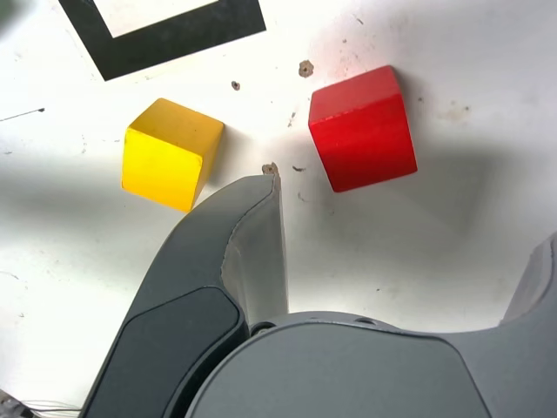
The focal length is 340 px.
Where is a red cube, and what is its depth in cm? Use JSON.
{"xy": [359, 125], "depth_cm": 14.5}
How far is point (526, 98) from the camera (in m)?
0.167
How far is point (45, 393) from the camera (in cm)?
52.0
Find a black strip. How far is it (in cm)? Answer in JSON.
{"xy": [221, 22], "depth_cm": 16.4}
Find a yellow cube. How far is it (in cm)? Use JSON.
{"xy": [171, 144], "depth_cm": 16.5}
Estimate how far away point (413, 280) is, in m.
0.256
